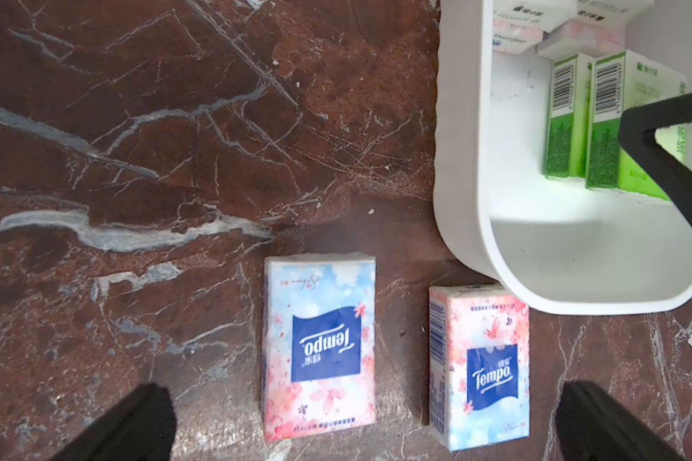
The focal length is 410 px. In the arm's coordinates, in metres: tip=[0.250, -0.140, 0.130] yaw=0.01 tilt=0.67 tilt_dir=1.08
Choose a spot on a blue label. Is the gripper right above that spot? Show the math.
Blue label: at (328, 337)
Where the gripper would land: (289, 317)
Gap right in the image: about 0.018 m
Gap up in the image: about -0.009 m
Image right, in the arm's axes = (cos(yaw), sin(yaw)) = (cos(0.01), sin(0.01)) = (1.000, 0.010)
Image up, in the arm's axes = (-sin(yaw), cos(yaw)) = (-0.010, 1.000)
Move = gap right * image right + gap up * image up = 0.018 * (1.000, 0.010) + (-0.009) * (-0.010, 1.000) = (0.018, -0.009) m
Target = tip + move = (0.250, -0.140) + (0.018, -0.009) = (0.268, -0.149) m
Distance to move = sqrt(0.018^2 + (-0.009)^2) = 0.02012 m
Lined up (within 0.02 m)? 0.02012 >= 0.02, so no
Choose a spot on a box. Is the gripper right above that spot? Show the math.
Box: at (481, 400)
Where the gripper would land: (289, 317)
Gap right in the image: about 0.103 m
Gap up in the image: about -0.048 m
Image right, in the arm's axes = (cos(yaw), sin(yaw)) = (cos(0.01), sin(0.01)) = (1.000, 0.010)
Image up, in the arm's axes = (-sin(yaw), cos(yaw)) = (-0.010, 1.000)
Move = gap right * image right + gap up * image up = 0.103 * (1.000, 0.010) + (-0.048) * (-0.010, 1.000) = (0.103, -0.047) m
Target = tip + move = (0.250, -0.140) + (0.103, -0.047) = (0.353, -0.187) m
Distance to move = sqrt(0.103^2 + (-0.047)^2) = 0.113 m
Lined up (within 0.02 m)? 0.113 >= 0.02, so no
